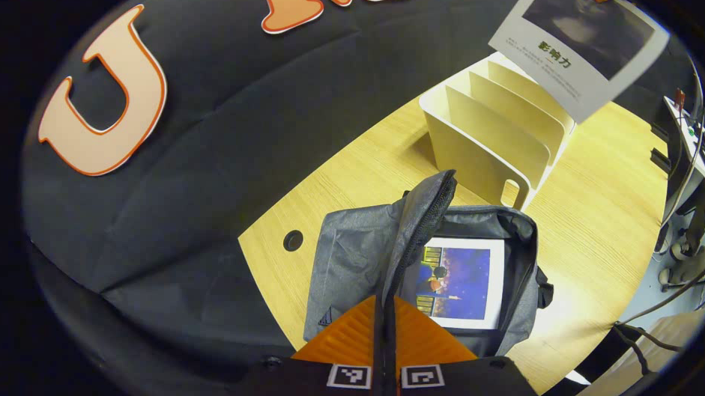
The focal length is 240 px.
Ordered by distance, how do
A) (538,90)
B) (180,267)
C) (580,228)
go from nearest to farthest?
(580,228) → (538,90) → (180,267)

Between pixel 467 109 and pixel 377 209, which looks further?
pixel 377 209

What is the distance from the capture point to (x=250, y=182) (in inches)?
20.90

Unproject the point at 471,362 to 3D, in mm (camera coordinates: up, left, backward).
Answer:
(-68, -41, -59)

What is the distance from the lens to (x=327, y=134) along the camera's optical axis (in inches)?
22.77

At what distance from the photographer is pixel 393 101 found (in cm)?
62.0

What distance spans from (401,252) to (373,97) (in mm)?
545

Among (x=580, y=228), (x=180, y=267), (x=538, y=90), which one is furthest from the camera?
(x=180, y=267)

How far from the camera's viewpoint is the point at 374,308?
12.0 cm

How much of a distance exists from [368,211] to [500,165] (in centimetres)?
27.4

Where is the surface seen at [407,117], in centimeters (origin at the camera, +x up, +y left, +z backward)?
(26.5, -15.4, -63.7)

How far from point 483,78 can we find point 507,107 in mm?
84

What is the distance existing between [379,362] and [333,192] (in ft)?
1.73

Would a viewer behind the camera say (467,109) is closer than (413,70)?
Yes

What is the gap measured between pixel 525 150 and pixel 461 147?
0.12m

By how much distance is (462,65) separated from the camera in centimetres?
65.2

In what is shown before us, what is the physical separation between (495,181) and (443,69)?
0.53m

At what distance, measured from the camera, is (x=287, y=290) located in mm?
477

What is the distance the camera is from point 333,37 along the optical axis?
37.8 centimetres

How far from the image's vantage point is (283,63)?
0.37 metres

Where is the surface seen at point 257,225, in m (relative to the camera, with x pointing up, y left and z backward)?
(-0.085, 0.267, -0.627)

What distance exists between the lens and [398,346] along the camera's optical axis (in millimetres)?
84
